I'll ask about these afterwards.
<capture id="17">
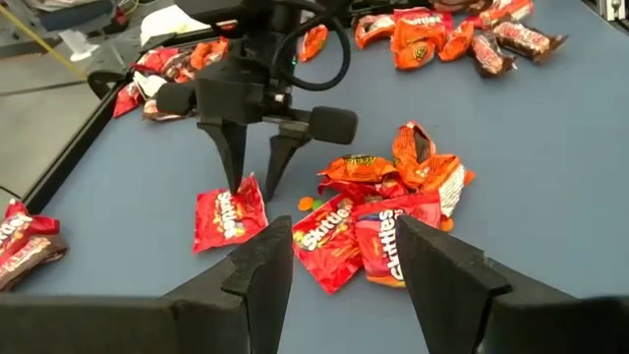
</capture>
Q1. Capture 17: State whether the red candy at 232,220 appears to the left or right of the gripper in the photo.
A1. Left

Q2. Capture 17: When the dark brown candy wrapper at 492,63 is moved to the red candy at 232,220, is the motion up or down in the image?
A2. Down

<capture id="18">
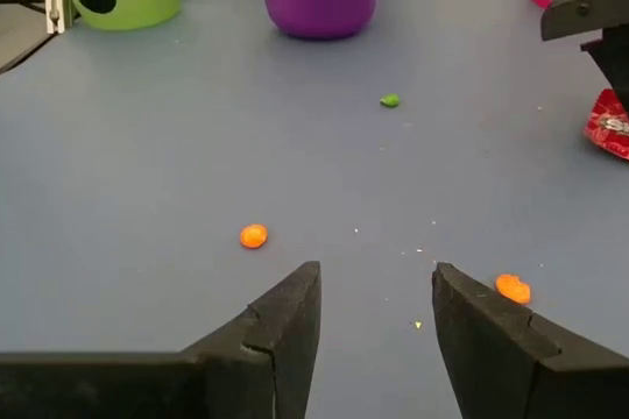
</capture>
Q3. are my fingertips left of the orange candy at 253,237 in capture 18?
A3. No

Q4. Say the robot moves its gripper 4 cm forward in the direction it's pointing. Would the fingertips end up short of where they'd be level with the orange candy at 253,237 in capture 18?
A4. Yes

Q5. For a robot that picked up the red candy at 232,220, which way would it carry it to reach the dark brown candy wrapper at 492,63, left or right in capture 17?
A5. Right

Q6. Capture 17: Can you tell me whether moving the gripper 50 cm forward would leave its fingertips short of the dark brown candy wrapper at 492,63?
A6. No

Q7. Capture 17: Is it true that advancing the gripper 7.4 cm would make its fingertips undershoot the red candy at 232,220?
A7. Yes

